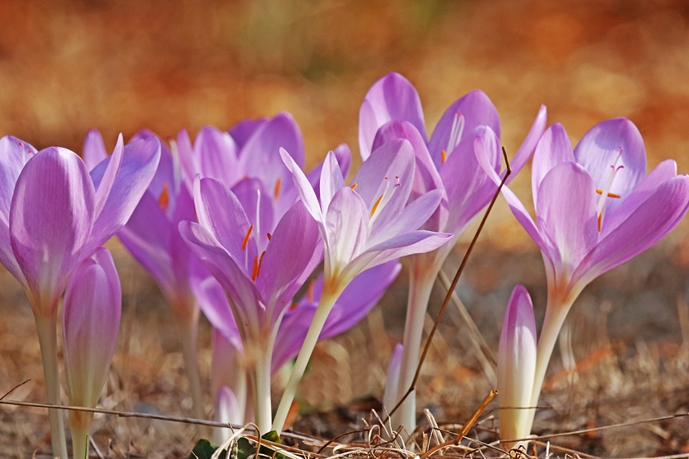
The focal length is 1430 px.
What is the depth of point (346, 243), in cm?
40.5
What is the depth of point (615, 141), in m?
0.446
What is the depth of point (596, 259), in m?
0.422
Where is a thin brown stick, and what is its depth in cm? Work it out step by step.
Position in the image: (453, 285)
Edges: (388, 418), (504, 146)
Apparent size = √((504 − 388)² + (418 − 146)²) = 296 px
Real size ≈ 8.8 cm
Distance = focal length × real size ÷ apparent size = 1430 × 8.8 ÷ 296 = 42.5 cm
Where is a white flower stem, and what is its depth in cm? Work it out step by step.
Position in the image: (411, 344)
Edges: (403, 436), (421, 258)
Apparent size = √((421 − 403)² + (436 − 258)²) = 179 px
Real size ≈ 5.6 cm
Distance = focal length × real size ÷ apparent size = 1430 × 5.6 ÷ 179 = 44.7 cm
